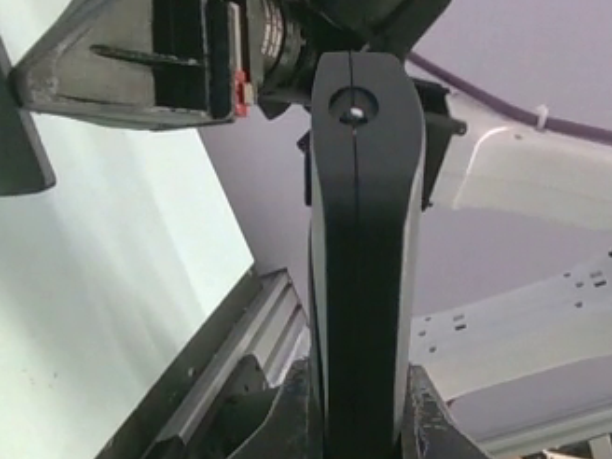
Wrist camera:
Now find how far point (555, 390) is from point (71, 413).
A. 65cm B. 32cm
A
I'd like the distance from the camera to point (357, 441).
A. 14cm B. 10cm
B
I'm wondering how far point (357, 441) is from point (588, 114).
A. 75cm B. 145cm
A
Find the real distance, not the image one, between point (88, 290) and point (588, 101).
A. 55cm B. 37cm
A
